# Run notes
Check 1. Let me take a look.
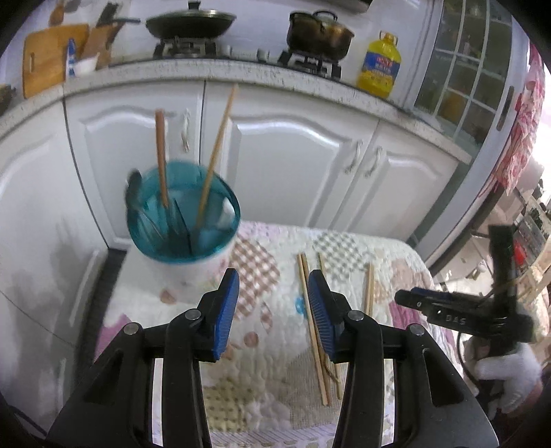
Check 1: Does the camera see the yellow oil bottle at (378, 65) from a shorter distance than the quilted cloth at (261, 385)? no
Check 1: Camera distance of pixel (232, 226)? 8.4 inches
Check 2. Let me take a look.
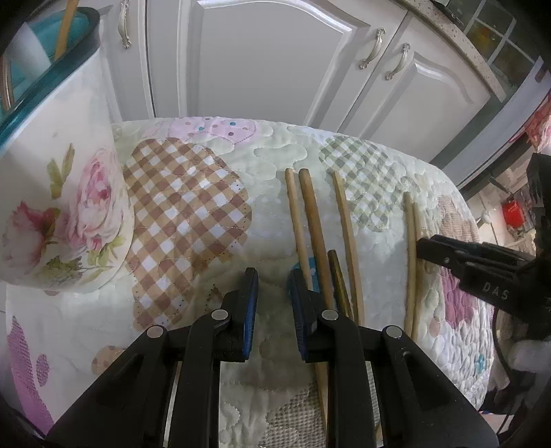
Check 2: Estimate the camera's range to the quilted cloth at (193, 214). 5.4 inches
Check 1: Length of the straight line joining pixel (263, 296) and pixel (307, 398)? 6.1 inches
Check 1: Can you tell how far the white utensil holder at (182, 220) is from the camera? 9.7 inches
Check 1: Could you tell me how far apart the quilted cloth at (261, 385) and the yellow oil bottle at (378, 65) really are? 43.8 inches
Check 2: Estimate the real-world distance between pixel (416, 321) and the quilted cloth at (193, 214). 7.8 inches
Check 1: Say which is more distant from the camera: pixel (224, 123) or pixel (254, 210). pixel (254, 210)
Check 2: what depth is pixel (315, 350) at 2.7 inches
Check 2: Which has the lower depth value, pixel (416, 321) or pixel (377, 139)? pixel (416, 321)
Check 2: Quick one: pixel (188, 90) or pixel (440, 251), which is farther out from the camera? pixel (188, 90)
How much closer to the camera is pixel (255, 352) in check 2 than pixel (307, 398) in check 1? 3.2 inches
